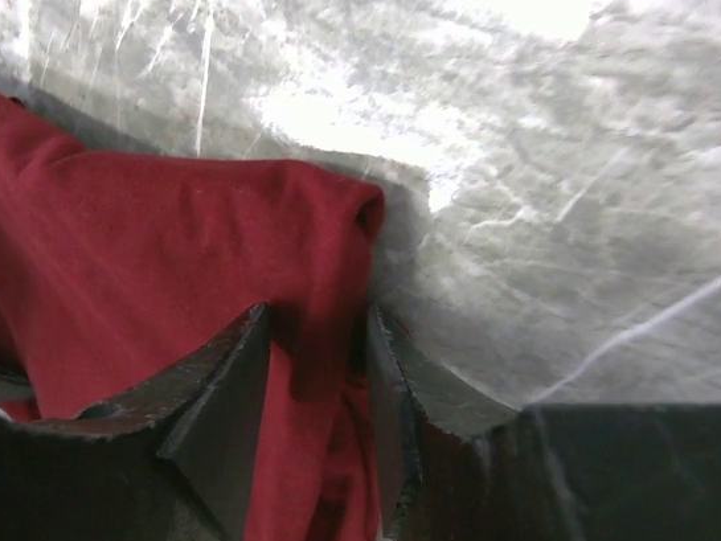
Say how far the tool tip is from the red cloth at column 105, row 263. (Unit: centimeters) 8.9
